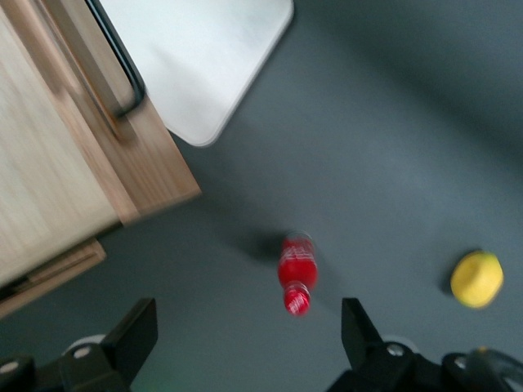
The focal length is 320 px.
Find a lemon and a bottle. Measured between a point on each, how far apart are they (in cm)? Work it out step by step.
Lemon: pixel (476, 278), depth ≈ 45.4 cm
Bottle: pixel (296, 274), depth ≈ 37.8 cm
Offset across the image ≈ 27.2 cm
Depth offset = 45.4 − 37.8 = 7.6 cm
Distance = √(offset across the image² + depth offset²) = √(27.2² + 7.6²) = 28.2 cm
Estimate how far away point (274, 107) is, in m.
0.484
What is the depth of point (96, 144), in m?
0.213
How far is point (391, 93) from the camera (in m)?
0.462
